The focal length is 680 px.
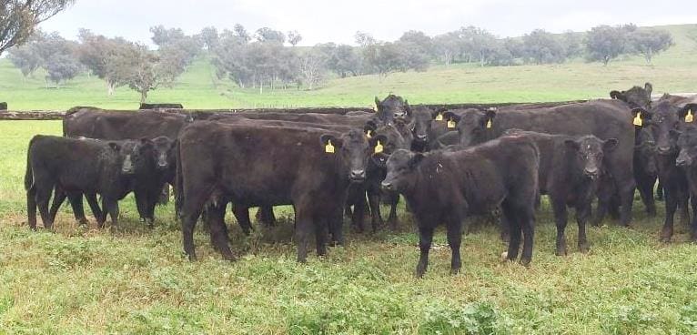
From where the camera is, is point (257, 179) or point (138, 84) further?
point (138, 84)

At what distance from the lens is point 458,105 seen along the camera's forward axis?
1706 cm

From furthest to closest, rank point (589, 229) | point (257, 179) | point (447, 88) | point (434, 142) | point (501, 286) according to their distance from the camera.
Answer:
point (447, 88)
point (434, 142)
point (589, 229)
point (257, 179)
point (501, 286)

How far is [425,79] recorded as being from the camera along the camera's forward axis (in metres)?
78.1

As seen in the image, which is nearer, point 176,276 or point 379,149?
point 176,276

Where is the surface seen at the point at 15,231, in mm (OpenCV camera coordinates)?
(-4622, 892, 9414)

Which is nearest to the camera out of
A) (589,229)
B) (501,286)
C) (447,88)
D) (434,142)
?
(501,286)

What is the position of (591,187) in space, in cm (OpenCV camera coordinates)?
(344, 28, 958)

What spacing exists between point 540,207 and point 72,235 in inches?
310

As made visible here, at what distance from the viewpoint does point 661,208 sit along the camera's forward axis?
12422 mm

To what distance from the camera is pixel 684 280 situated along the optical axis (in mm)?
6785

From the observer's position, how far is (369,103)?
52000 mm

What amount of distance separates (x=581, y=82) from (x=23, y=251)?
209ft

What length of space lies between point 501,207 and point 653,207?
161 inches

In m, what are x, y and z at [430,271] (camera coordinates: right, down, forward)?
(0.99, 1.25, 8.12)

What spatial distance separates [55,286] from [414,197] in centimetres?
409

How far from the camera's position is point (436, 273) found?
8.03m

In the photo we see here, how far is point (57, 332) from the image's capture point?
18.4 feet

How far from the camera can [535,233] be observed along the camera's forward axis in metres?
10.3

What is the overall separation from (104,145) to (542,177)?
22.5 ft

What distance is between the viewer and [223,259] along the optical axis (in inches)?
346

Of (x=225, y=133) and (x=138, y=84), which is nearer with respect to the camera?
(x=225, y=133)

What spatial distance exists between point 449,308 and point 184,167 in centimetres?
468
